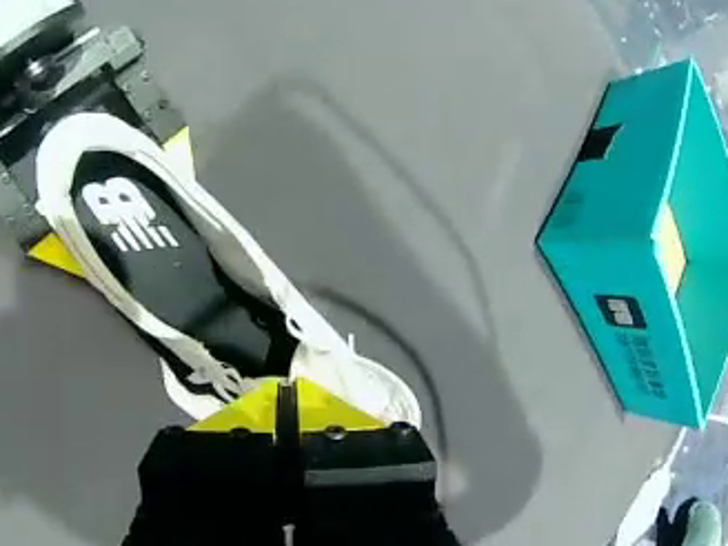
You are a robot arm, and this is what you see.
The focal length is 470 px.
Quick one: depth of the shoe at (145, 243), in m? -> 0.252 meters
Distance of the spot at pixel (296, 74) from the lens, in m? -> 0.335 meters
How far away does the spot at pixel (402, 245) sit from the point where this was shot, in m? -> 0.393 meters
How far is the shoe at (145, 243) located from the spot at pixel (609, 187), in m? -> 0.432 meters
